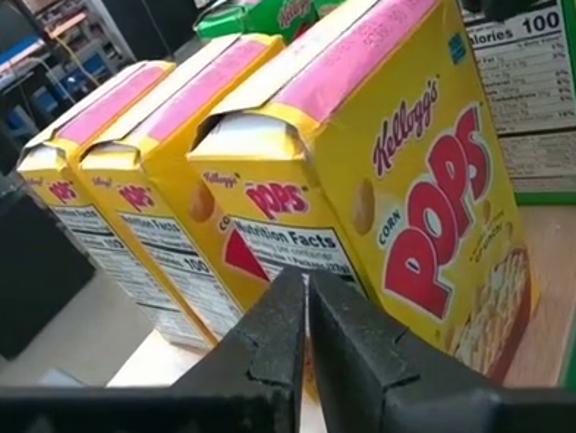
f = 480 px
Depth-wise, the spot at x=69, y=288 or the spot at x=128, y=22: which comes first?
The spot at x=69, y=288.
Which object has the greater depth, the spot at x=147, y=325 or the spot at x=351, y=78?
The more distant is the spot at x=147, y=325.
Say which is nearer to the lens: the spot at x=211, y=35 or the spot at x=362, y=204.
That's the spot at x=362, y=204.
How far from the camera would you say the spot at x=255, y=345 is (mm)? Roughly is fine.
Approximately 69 mm.
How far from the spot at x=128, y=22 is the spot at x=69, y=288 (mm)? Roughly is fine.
Estimated: 3501 mm.
